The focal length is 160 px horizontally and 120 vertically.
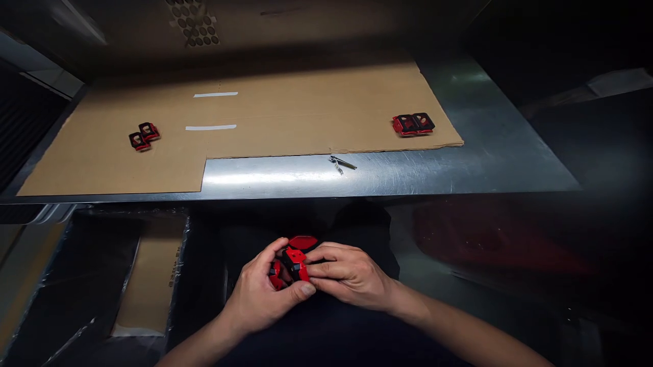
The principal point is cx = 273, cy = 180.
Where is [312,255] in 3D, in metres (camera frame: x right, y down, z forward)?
(0.055, 0.139, 0.225)

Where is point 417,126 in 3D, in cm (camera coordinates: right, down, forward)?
(30.1, -14.9, 33.4)

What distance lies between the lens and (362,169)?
1.071ft

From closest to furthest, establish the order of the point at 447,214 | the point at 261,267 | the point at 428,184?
the point at 261,267, the point at 428,184, the point at 447,214

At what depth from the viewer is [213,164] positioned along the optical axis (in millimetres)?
368

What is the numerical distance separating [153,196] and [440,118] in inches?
26.40

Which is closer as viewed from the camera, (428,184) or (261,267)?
(261,267)

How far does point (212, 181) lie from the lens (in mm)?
352

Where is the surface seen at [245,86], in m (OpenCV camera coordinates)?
(-0.077, -0.356, 0.458)

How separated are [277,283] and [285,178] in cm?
22.4

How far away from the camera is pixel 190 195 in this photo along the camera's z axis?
347 millimetres

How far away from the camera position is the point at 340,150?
0.348 m

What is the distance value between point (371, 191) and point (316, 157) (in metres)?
0.140

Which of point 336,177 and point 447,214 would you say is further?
point 447,214

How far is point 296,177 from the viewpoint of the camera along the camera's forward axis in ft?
1.094

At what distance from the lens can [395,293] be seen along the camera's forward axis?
197 millimetres

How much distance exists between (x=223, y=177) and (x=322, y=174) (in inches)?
8.31

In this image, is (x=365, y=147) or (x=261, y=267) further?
(x=365, y=147)

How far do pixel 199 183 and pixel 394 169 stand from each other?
40.6 centimetres

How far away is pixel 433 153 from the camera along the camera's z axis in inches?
13.03

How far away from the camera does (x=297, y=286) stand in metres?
0.181

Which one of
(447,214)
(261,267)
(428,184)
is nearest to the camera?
(261,267)

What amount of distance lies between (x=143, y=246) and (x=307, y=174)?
0.781 metres
